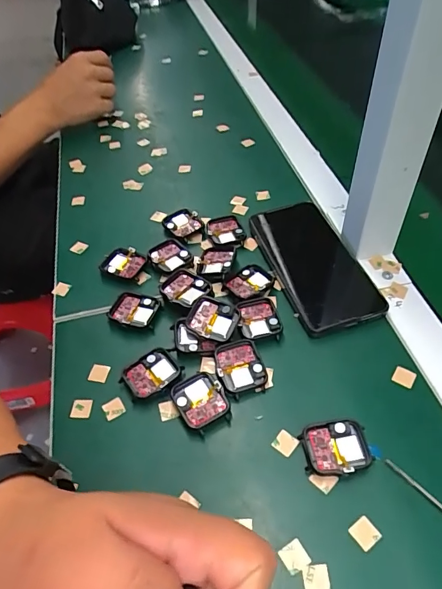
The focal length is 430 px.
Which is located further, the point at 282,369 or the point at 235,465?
the point at 282,369

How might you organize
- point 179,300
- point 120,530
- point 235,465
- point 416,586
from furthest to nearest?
point 179,300 > point 235,465 > point 416,586 > point 120,530

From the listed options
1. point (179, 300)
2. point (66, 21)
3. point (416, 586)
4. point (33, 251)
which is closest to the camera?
point (416, 586)

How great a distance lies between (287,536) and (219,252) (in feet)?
0.856

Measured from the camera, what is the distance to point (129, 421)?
13.33 inches

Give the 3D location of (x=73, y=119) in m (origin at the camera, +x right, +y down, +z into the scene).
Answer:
(-0.209, -0.248, 0.604)

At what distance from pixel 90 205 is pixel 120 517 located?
42.9 centimetres

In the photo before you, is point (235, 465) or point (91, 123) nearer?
point (235, 465)

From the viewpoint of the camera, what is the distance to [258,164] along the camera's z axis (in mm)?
596

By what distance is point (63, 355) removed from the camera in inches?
14.93

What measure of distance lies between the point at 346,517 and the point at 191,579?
0.489 feet

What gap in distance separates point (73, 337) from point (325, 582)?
0.276m

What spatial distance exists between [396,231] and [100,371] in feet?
0.996

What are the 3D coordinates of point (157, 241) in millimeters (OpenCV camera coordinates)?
(-68, -57, 461)

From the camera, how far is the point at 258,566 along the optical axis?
17.3cm

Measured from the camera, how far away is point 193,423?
324mm

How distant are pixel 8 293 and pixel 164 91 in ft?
1.538

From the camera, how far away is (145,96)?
2.772 feet

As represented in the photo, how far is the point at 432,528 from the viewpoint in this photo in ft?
0.893

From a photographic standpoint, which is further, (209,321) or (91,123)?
(91,123)

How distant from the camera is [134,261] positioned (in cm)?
44.0

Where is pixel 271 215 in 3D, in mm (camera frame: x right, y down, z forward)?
(56, -88, 473)

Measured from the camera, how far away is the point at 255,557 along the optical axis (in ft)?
0.572
